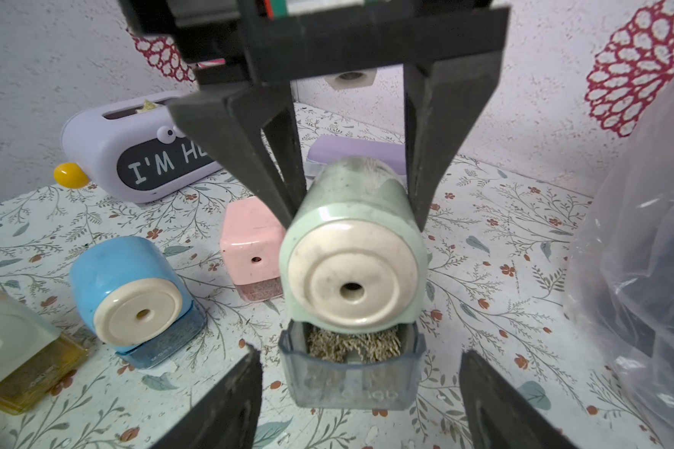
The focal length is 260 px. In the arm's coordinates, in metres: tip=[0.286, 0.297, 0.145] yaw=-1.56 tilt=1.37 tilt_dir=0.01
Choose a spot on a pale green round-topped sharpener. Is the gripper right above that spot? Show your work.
Pale green round-topped sharpener: pixel (351, 251)
Spot straight below the gripper: below the picture
Error right in the picture ≈ -0.004 m
Error up in the picture ≈ 0.017 m
Picture right, in the arm's axes = (cos(yaw), sin(yaw)) = (cos(-1.56), sin(-1.56)) = (0.011, -1.000)
Picture up, in the arm's axes = (-sin(yaw), cos(yaw)) = (1.000, 0.011)
Move = error right * picture right + error up * picture up = -0.004 * (0.011, -1.000) + 0.017 * (1.000, 0.011) = (0.017, 0.004) m
Target = tip + move = (0.286, 0.297) + (0.017, 0.004) = (0.303, 0.301) m
Length of the move = sqrt(0.017^2 + 0.004^2) = 0.017 m
Lined up (within 0.02 m)? 0.017 < 0.02, so yes
